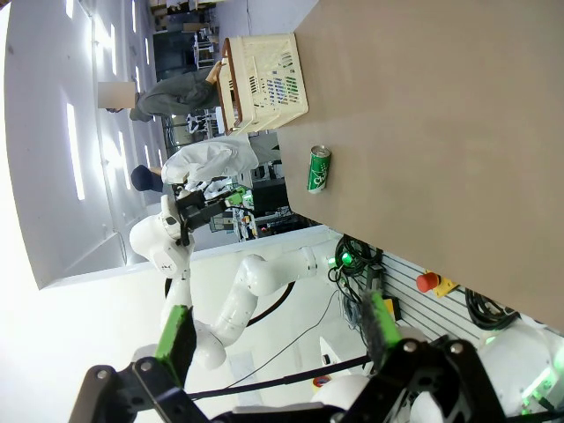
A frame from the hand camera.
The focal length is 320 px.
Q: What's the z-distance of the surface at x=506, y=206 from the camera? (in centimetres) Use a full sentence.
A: In camera coordinates, the surface at x=506, y=206 has a depth of 33.2 cm.
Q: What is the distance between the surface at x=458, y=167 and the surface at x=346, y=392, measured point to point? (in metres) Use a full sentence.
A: The straight-line distance between the surface at x=458, y=167 and the surface at x=346, y=392 is 0.351 m.
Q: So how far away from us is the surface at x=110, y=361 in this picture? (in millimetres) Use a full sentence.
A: The range from the camera to the surface at x=110, y=361 is 1715 mm.
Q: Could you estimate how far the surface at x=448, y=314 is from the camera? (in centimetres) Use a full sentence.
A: Looking through the camera, the surface at x=448, y=314 is about 66.1 cm away.
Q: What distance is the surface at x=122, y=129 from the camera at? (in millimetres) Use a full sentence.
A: From the viewpoint of this photo, the surface at x=122, y=129 is 4181 mm away.
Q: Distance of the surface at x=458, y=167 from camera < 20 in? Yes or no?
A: Yes
